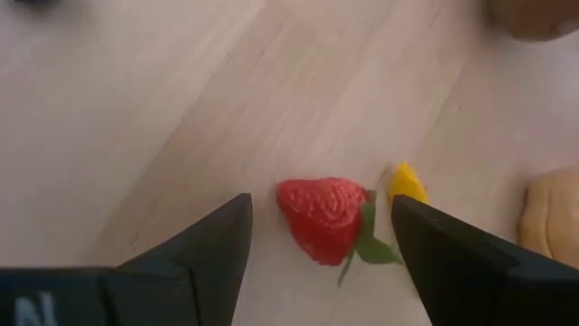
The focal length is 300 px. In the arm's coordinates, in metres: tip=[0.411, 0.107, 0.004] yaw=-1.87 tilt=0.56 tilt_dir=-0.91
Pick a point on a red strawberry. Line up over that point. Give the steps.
Red strawberry: pixel (318, 203)
Going straight down, the gripper lands at: (316, 210)
Error right in the picture ≈ -0.002 m
Error up in the picture ≈ 0.003 m
Picture right, in the arm's axes = (cos(yaw), sin(yaw)) = (cos(-1.87), sin(-1.87)) = (-0.295, -0.956)
Picture up, in the arm's axes = (-sin(yaw), cos(yaw)) = (0.956, -0.295)
Move = error right * picture right + error up * picture up = -0.002 * (-0.295, -0.956) + 0.003 * (0.956, -0.295) = (0.003, 0.001) m
Goal = tip + move = (0.411, 0.107) + (0.003, 0.001) = (0.414, 0.108) m
Distance to move = sqrt(0.003^2 + 0.001^2) = 0.003 m
Already lined up (within 0.02 m)? 0.003 < 0.02, so yes
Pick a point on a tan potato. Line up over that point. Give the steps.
Tan potato: pixel (549, 221)
Going straight down, the gripper lands at: (316, 210)
Error right in the picture ≈ 0.116 m
Error up in the picture ≈ -0.007 m
Picture right, in the arm's axes = (cos(yaw), sin(yaw)) = (cos(-1.87), sin(-1.87)) = (-0.295, -0.956)
Picture up, in the arm's axes = (-sin(yaw), cos(yaw)) = (0.956, -0.295)
Move = error right * picture right + error up * picture up = 0.116 * (-0.295, -0.956) + (-0.007) * (0.956, -0.295) = (-0.041, -0.109) m
Goal = tip + move = (0.411, 0.107) + (-0.041, -0.109) = (0.370, -0.002) m
Distance to move = sqrt((-0.041)^2 + (-0.109)^2) = 0.116 m
Already lined up (within 0.02 m)? 0.116 >= 0.02, so no
